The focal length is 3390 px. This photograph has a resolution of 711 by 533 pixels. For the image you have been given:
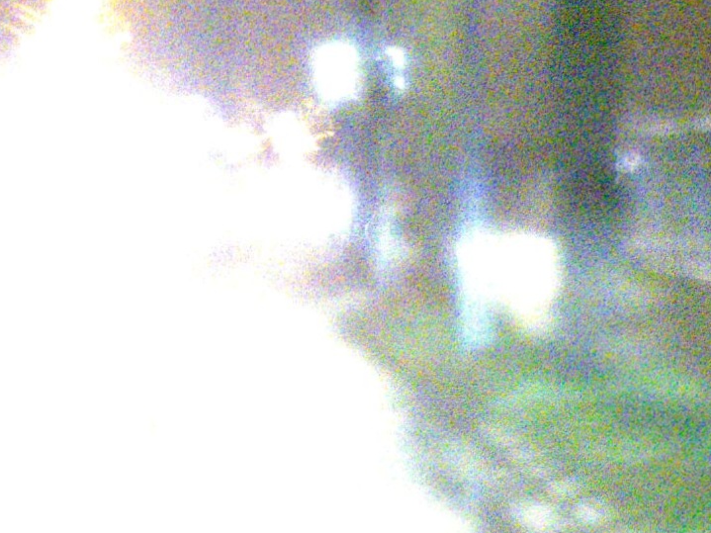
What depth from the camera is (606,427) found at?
63.3 feet

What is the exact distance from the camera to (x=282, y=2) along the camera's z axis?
2005 inches

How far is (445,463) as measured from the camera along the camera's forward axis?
51.0 m

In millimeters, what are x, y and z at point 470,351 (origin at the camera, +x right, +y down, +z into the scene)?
(944, 698, 28093)

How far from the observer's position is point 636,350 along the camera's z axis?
21358 millimetres

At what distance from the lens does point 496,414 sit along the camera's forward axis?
69.2 ft

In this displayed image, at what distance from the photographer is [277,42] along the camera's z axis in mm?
51015

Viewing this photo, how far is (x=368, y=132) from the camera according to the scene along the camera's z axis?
168 feet

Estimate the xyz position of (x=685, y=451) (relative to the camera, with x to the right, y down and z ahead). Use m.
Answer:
(1.70, 0.95, 17.59)

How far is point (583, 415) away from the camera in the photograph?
1981 cm

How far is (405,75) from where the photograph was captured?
51033mm
